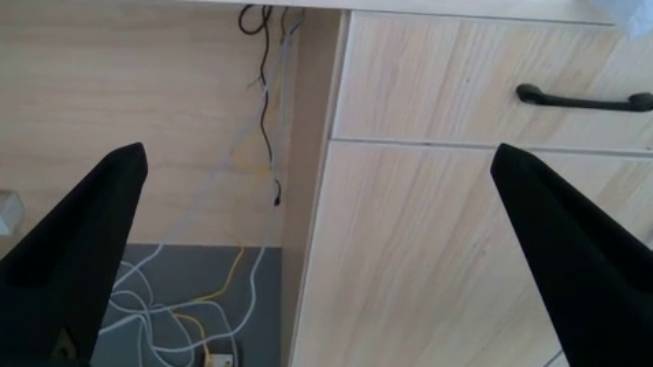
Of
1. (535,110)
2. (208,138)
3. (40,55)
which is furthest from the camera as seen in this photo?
(208,138)

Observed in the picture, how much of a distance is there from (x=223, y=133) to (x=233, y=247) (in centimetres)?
40.3

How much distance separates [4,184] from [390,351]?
1.013 meters

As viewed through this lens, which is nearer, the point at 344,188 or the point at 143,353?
the point at 344,188

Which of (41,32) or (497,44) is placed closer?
(497,44)

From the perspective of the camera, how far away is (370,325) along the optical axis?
71.8cm

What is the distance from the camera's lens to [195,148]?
1.048 metres

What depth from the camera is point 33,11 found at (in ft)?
2.584

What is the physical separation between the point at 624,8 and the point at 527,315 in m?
0.517

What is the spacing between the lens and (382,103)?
43.7 centimetres

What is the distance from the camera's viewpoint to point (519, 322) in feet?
2.432

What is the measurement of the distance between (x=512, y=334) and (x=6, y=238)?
120.1cm

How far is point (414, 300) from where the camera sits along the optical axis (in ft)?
2.228

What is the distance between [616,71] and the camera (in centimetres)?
43.6

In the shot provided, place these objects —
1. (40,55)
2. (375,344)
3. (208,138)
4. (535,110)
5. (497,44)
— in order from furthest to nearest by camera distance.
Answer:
(208,138)
(40,55)
(375,344)
(535,110)
(497,44)

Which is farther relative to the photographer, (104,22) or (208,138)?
(208,138)

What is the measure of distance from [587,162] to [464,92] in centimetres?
18.4

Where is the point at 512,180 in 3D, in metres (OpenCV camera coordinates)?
(0.050, -0.001, 0.126)

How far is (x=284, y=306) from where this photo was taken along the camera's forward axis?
96.3cm

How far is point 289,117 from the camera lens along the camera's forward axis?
39.31 inches

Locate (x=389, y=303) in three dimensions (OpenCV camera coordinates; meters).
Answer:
(0.092, 0.178, 0.678)

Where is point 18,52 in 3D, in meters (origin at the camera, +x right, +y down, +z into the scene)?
(-0.620, -0.263, 0.838)

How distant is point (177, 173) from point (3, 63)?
436 mm
